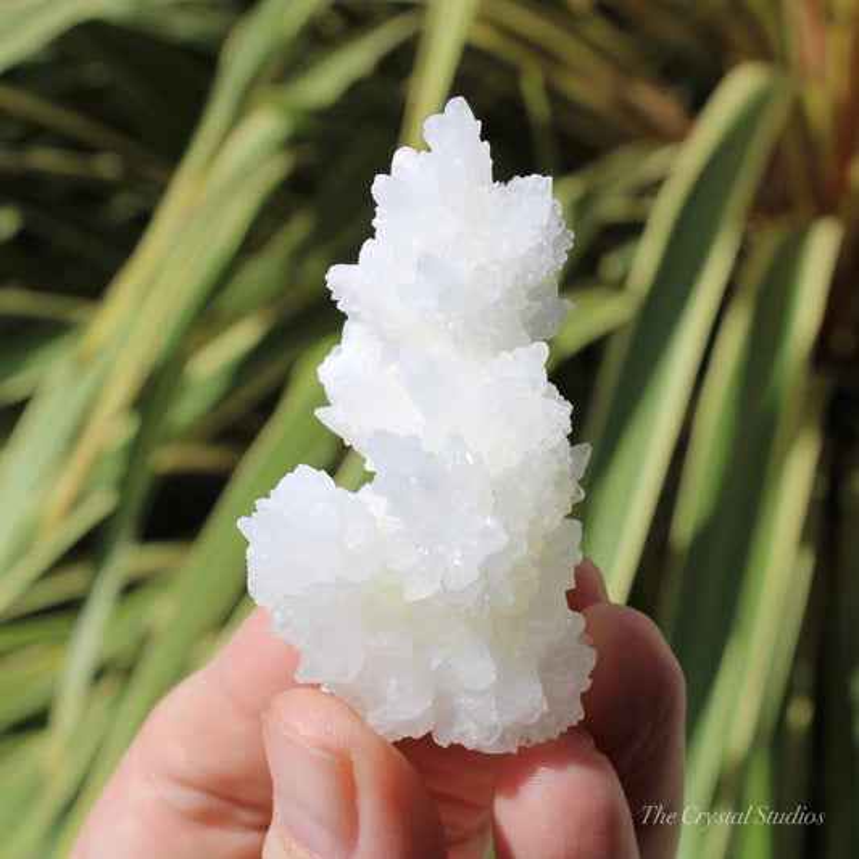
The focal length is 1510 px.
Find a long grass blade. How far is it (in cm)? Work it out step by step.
Position in the image: (674, 311)
Edges: (611, 592), (751, 65)
Size in the image = √((751 − 611)² + (592 − 65)²) = 545 px
True size ≈ 10.1 cm
Distance from the camera = focal length × true size / size in the image = 1510 × 10.1 / 545 = 28.0 cm
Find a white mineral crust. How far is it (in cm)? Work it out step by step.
Position in the image: (442, 466)
Edges: (437, 742), (461, 99)
Size in the image = √((461 − 437)² + (742 − 99)²) = 643 px
True size ≈ 8.1 cm
Distance from the camera = focal length × true size / size in the image = 1510 × 8.1 / 643 = 19.0 cm
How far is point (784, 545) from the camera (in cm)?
27.9
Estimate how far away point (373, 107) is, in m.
0.362
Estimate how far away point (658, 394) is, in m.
0.271
